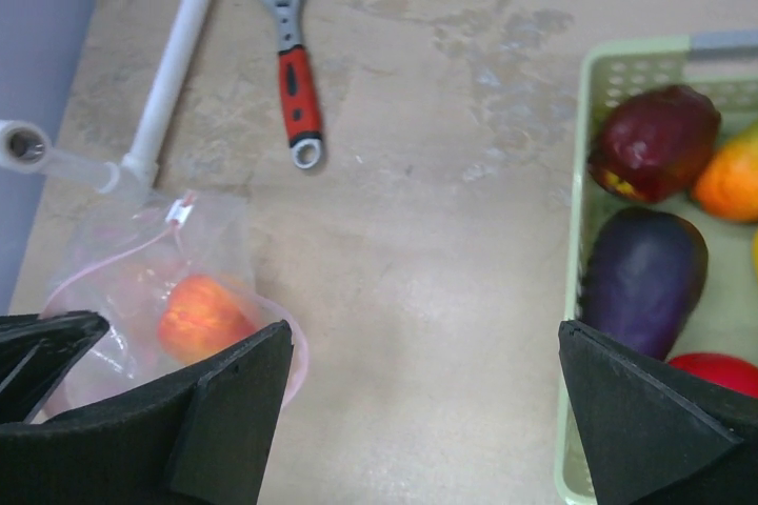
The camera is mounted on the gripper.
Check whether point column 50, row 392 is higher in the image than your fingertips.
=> no
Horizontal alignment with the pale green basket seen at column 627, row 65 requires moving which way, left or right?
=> right
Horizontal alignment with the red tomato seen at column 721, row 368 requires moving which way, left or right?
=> right
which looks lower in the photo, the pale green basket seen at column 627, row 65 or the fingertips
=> the fingertips
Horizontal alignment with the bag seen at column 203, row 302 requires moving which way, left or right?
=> left
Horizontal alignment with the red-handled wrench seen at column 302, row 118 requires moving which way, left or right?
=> left
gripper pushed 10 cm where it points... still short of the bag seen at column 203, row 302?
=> yes
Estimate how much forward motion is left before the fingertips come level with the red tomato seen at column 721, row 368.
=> 53 mm
